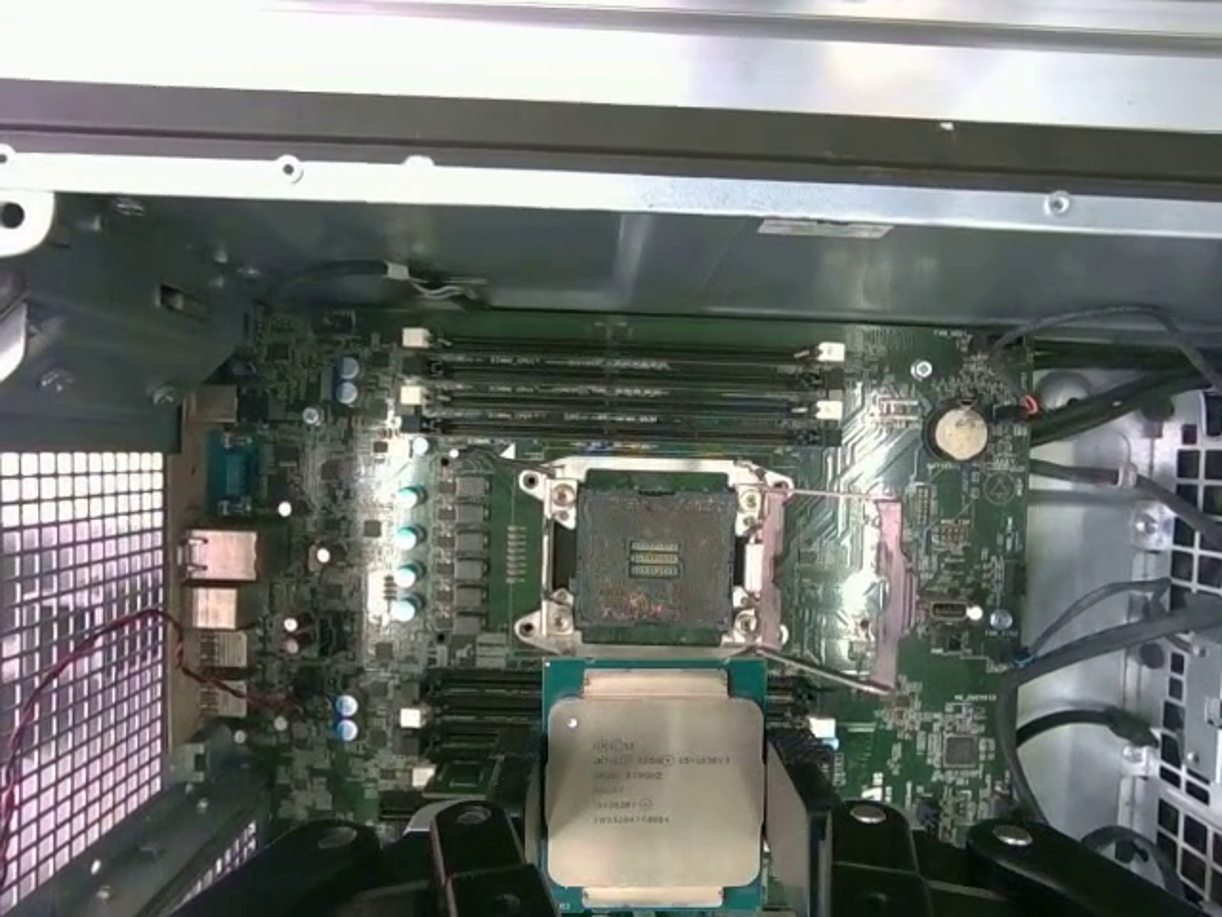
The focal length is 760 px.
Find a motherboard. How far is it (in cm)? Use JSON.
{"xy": [468, 501], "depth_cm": 28.5}
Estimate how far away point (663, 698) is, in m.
0.146
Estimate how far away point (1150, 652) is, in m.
0.307
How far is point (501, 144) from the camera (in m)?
0.134
